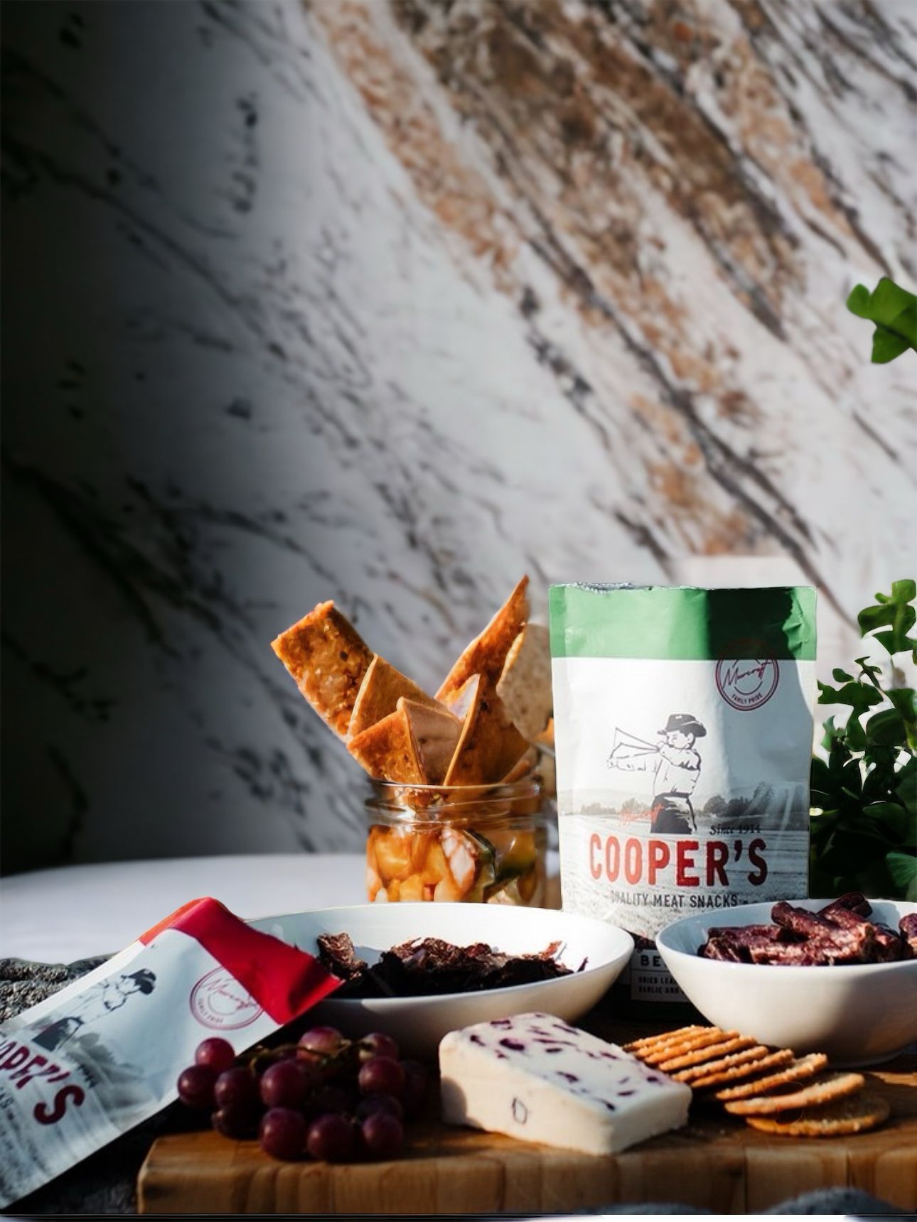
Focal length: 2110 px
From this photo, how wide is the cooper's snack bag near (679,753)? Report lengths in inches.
4.7 inches.
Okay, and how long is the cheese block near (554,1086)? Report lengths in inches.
4.0 inches.
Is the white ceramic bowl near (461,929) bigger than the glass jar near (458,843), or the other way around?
The white ceramic bowl.
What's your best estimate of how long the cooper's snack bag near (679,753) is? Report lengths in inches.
7.8 inches.
